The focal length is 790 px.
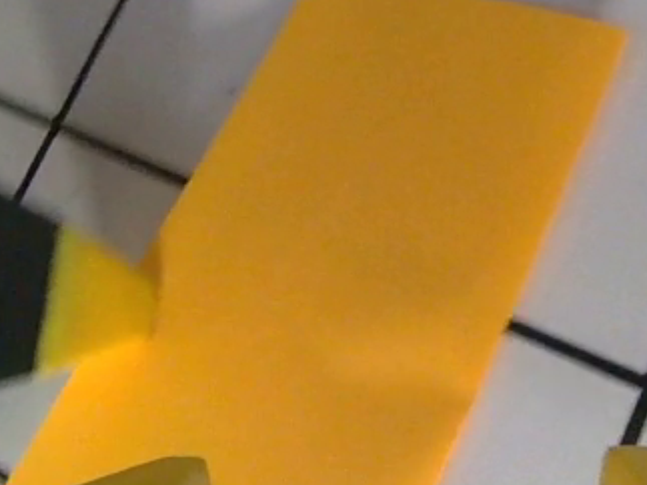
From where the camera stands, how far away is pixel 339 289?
212 mm

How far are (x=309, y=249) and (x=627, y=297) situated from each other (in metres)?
0.08

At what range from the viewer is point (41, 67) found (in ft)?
0.90

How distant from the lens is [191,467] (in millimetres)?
90

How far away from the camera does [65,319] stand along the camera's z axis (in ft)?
0.63

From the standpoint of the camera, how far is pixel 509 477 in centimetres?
18.4

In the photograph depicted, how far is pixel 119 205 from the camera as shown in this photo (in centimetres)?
24.8

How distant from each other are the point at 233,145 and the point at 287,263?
4.2 centimetres

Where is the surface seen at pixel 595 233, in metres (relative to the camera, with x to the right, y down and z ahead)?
(0.066, -0.002, 0.189)

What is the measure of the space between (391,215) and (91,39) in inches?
5.07

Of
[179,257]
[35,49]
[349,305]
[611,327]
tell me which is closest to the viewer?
[611,327]

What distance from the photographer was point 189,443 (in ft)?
0.71

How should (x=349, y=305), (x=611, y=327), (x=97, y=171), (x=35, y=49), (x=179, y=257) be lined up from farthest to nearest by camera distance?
(x=35, y=49) → (x=97, y=171) → (x=179, y=257) → (x=349, y=305) → (x=611, y=327)

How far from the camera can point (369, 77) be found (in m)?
0.22

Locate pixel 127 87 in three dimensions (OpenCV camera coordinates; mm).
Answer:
(-63, -50, 259)

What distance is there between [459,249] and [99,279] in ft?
0.30

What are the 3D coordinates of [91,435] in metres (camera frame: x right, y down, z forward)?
(-0.065, 0.054, 0.231)

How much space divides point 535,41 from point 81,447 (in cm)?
16.9

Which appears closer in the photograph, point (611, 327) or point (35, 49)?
point (611, 327)

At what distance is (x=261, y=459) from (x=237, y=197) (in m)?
0.07

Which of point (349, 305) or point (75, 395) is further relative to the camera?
point (75, 395)

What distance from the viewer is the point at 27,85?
0.28 meters

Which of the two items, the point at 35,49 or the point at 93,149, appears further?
the point at 35,49
